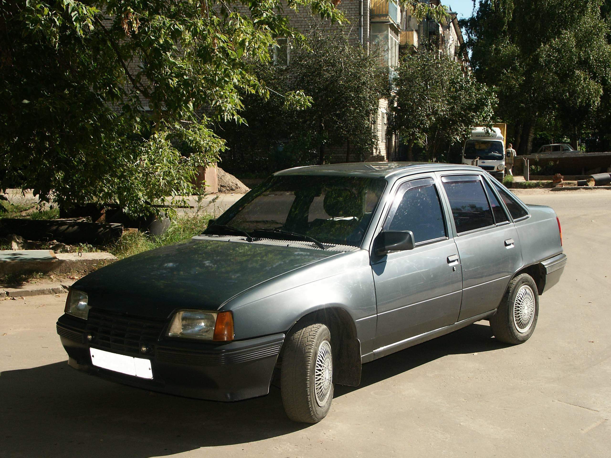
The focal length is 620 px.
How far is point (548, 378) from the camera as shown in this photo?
4793 mm

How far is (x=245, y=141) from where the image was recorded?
29.5 m

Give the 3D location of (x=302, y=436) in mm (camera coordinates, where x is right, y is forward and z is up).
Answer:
(-18, 3699, -1233)

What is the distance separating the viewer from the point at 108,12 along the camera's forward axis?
8312 mm

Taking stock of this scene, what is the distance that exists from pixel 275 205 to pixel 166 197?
5752 millimetres

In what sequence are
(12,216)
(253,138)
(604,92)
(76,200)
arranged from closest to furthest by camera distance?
(76,200), (12,216), (253,138), (604,92)

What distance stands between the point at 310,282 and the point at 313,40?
24.1 meters

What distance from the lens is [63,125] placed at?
8.44 metres

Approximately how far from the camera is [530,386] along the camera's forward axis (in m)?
4.63

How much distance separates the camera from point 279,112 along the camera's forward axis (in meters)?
28.3

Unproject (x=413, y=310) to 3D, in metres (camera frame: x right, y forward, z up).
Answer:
(0.77, 4.43, -0.58)

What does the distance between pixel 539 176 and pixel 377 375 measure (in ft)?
92.9

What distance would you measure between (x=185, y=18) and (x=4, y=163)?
133 inches

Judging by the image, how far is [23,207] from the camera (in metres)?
15.8

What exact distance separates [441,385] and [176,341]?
7.15 feet

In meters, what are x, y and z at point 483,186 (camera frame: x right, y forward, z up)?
(1.58, 5.53, 0.38)

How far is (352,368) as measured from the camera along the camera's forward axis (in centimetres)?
406

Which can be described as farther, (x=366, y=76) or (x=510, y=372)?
(x=366, y=76)

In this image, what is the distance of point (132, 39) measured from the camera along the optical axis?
27.8ft

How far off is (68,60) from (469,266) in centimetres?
664

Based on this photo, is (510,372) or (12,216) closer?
(510,372)

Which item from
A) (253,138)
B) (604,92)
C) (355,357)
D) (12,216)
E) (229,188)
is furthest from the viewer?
(604,92)
